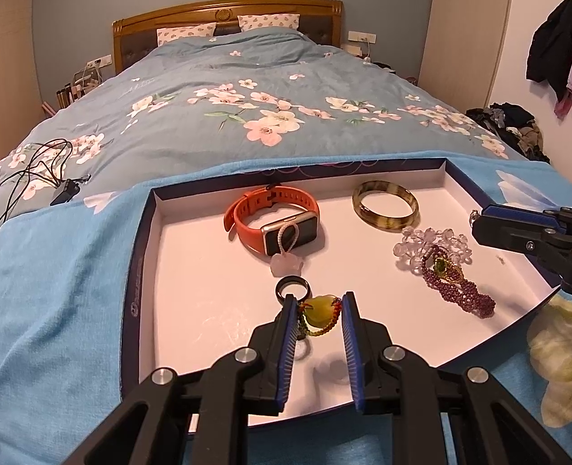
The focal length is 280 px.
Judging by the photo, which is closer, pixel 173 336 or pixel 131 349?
pixel 131 349

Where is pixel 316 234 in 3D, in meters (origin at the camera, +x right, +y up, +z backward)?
(0.023, -0.001, -0.207)

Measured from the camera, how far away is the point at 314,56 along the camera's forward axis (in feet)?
4.67

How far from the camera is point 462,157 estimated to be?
315 millimetres

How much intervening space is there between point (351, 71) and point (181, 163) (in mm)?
1039

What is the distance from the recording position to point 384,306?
0.17 m

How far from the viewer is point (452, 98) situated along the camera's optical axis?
5.818 feet

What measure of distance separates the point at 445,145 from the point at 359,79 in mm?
616

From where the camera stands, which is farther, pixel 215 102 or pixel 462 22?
pixel 462 22

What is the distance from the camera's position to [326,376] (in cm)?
13.6

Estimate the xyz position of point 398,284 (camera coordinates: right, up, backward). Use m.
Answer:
(0.078, -0.037, -0.180)

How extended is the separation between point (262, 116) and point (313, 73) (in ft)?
2.23

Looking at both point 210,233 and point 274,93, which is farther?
point 274,93

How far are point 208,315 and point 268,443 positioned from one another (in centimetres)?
8.6

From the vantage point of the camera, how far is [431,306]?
0.17 m

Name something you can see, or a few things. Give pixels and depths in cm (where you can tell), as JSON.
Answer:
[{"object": "white tray", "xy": [189, 265], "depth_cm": 19.4}, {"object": "orange watch", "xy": [247, 219]}, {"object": "amber bangle", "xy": [360, 210]}, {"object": "blue towel", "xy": [58, 292]}, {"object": "green jade pendant", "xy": [320, 318], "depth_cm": 11.9}, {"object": "floral quilt", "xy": [270, 98]}]

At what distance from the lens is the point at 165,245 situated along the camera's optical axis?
208mm

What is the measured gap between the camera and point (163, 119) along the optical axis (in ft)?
1.66
